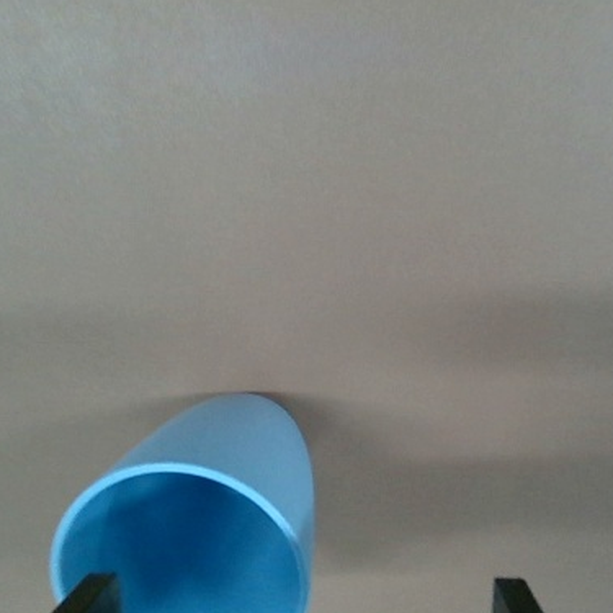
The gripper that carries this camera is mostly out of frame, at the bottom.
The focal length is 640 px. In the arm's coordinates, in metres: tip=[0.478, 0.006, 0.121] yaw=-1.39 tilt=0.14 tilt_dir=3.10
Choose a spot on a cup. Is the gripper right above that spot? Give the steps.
Cup: pixel (190, 548)
Going straight down, the gripper lands at: (335, 424)
Error right in the image ~ -0.056 m
Error up in the image ~ -0.036 m
Image right, in the arm's axes = (cos(yaw), sin(yaw)) = (cos(-1.39), sin(-1.39)) = (0.180, -0.984)
Image up, in the arm's axes = (-sin(yaw), cos(yaw)) = (0.984, 0.180)
Move = error right * image right + error up * image up = -0.056 * (0.180, -0.984) + (-0.036) * (0.984, 0.180) = (-0.046, 0.049) m
New position = tip + move = (0.478, 0.006) + (-0.046, 0.049) = (0.432, 0.055) m
Length of the move = sqrt((-0.046)**2 + 0.049**2) = 0.067 m
Lined up (within 0.02 m)? 0.067 >= 0.02, so no
